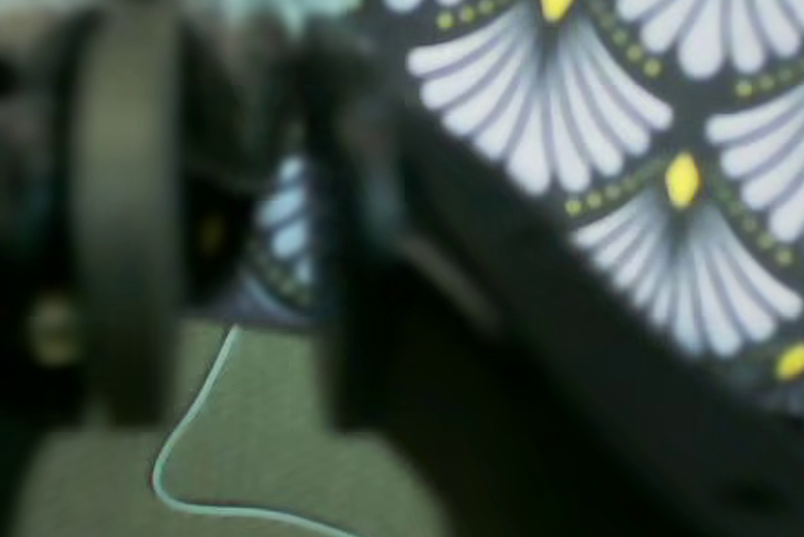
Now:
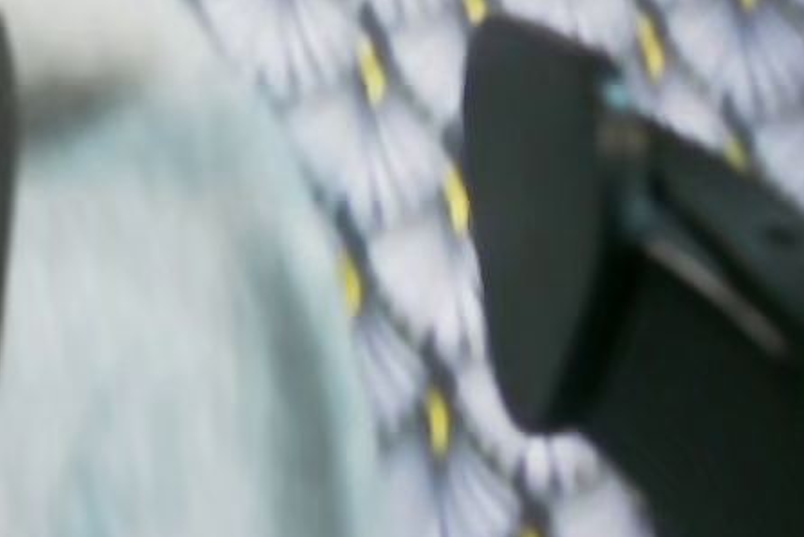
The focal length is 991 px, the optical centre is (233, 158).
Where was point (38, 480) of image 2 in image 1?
out of view
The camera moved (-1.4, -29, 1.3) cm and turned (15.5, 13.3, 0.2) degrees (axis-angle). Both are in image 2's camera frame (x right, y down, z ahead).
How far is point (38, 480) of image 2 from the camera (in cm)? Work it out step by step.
Same point in image 1: out of view, so can't triangulate
Estimated depth: about 16.4 cm
